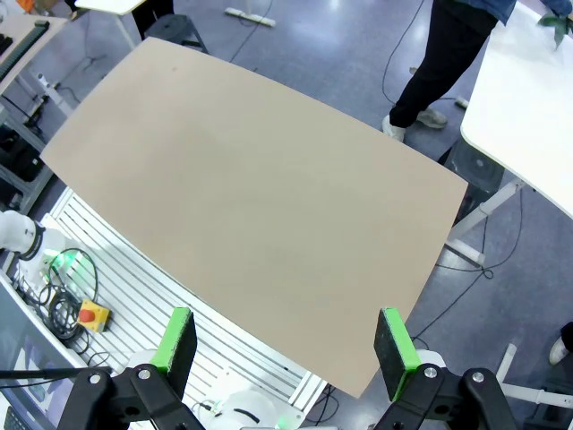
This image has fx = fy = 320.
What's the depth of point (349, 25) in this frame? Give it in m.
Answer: Close to 2.217 m.
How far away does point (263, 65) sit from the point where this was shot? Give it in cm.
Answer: Point (263, 65) sits about 207.9 cm away.
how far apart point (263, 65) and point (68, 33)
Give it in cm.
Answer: Roughly 254.7 cm in a straight line.
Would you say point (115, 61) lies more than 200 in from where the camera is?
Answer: no
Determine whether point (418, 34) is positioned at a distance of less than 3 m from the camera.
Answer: yes
